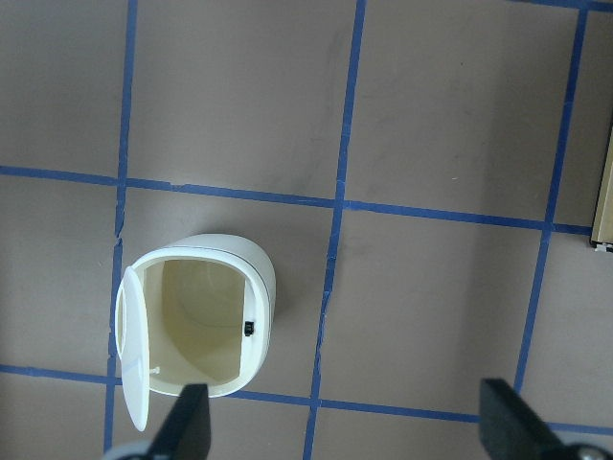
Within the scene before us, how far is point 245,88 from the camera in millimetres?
480

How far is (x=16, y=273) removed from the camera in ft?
1.679

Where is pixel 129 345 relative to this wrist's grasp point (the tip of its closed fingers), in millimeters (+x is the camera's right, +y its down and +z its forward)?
(-156, 34, 192)

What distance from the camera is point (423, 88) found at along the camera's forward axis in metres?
0.477

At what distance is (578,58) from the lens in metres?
0.471

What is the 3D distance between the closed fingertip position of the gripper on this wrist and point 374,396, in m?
0.399

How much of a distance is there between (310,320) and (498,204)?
9.82 inches

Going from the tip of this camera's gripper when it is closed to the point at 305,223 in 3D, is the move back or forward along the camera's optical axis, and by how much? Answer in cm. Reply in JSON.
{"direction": "forward", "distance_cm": 34.0}

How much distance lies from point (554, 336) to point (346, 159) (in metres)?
0.318

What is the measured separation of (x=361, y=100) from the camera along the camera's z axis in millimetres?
480

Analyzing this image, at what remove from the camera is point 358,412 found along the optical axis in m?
0.530

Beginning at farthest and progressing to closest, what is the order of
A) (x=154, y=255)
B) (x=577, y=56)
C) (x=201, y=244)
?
(x=577, y=56)
(x=201, y=244)
(x=154, y=255)

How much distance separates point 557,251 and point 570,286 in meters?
0.044

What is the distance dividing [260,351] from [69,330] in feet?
0.927

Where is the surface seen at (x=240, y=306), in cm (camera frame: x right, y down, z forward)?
(-8.1, 9.0, 50.5)

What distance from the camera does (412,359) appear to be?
0.520 m

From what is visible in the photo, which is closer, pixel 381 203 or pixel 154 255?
pixel 154 255

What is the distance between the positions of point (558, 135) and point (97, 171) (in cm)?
51.1

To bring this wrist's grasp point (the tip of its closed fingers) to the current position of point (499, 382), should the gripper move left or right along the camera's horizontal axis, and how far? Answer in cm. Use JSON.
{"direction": "right", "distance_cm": 4.8}

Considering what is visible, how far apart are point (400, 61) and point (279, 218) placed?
8.47 inches

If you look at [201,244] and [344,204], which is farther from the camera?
[344,204]

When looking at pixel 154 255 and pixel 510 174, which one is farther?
pixel 510 174

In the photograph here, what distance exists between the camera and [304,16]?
1.538 feet

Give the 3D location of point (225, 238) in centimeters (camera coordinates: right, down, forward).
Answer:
(-8.9, 1.1, 45.4)

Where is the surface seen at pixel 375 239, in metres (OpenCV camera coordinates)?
(0.072, 0.014, 0.501)

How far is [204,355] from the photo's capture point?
470 millimetres

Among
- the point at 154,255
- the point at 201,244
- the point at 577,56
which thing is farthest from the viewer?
the point at 577,56
